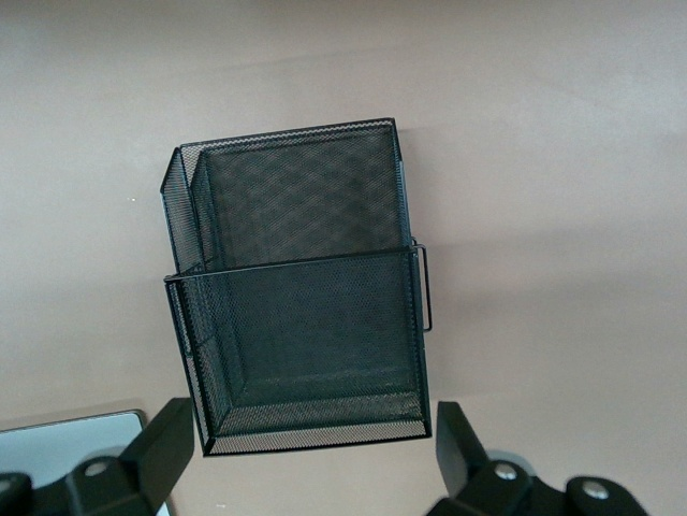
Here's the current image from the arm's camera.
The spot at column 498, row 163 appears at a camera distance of 52 centimeters.
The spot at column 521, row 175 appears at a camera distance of 52 centimeters.
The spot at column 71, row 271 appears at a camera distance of 57 centimeters.
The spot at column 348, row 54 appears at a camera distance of 50 centimeters.
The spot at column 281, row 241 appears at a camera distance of 55 centimeters.
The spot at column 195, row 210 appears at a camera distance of 49 centimeters.
